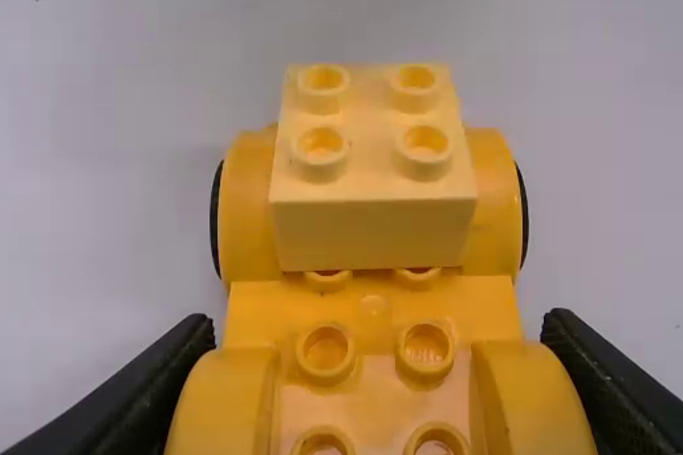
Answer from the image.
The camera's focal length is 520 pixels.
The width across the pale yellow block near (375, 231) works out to 3.3 cm.
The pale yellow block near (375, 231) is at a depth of 8.5 cm.
